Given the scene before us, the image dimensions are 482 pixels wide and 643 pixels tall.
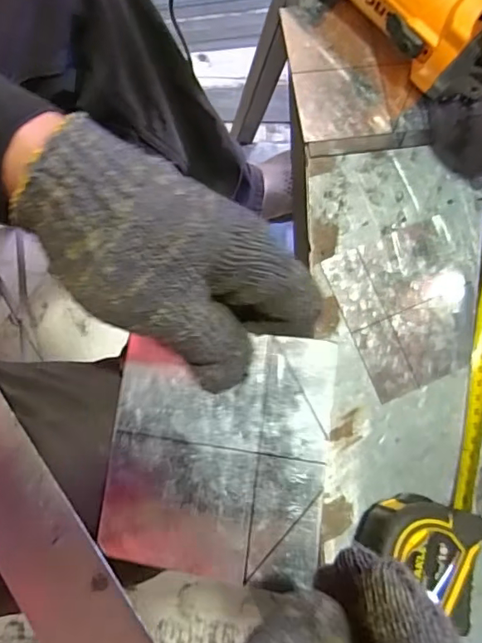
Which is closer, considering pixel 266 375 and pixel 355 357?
pixel 266 375

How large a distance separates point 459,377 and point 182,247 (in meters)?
0.270

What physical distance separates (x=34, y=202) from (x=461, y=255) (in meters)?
0.320

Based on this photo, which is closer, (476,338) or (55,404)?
(55,404)

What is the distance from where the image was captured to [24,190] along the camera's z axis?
18.8 cm

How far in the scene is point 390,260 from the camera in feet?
1.272

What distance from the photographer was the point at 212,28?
3.157 feet

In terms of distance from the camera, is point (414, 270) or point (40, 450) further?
point (414, 270)

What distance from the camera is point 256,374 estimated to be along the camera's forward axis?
0.242 metres

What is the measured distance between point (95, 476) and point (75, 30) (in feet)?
1.053

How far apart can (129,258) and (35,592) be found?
164mm

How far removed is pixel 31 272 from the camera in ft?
2.849

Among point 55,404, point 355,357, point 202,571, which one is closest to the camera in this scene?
point 202,571

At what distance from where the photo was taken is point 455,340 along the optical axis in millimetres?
387

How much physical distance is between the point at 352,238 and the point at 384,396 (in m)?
0.116

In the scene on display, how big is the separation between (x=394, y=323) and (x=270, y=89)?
16.31 inches

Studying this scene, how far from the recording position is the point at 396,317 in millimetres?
383

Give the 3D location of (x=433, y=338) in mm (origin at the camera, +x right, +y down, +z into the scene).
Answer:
(137, 12, 385)

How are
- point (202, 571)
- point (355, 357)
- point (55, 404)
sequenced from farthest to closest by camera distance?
point (355, 357)
point (55, 404)
point (202, 571)

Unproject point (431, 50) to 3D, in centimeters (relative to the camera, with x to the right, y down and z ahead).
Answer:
(13.1, -18.9, 36.5)

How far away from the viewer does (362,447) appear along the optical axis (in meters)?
0.370

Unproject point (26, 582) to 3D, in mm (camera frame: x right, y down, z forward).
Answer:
(-101, 121, 234)

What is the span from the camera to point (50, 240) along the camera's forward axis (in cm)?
19.3
